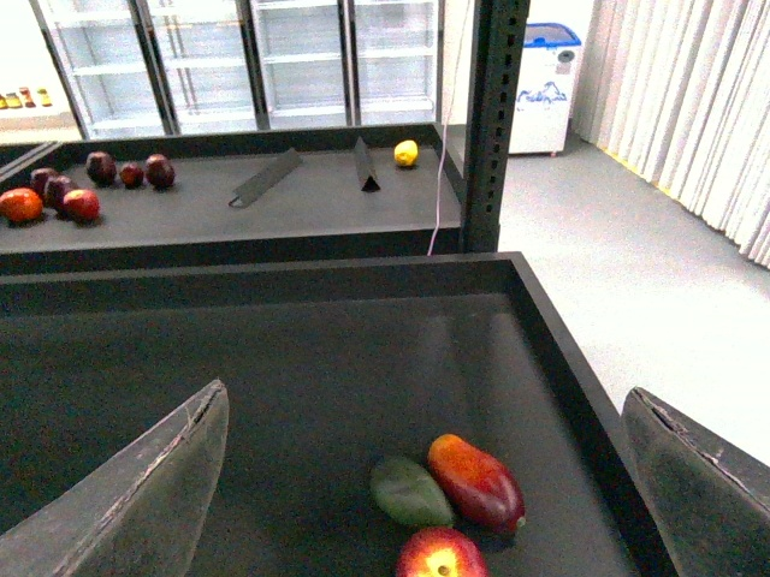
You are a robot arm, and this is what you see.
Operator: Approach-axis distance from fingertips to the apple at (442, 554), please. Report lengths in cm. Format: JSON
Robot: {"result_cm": 16.5}
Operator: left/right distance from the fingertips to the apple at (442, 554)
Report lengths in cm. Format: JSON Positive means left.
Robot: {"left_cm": -4.0}
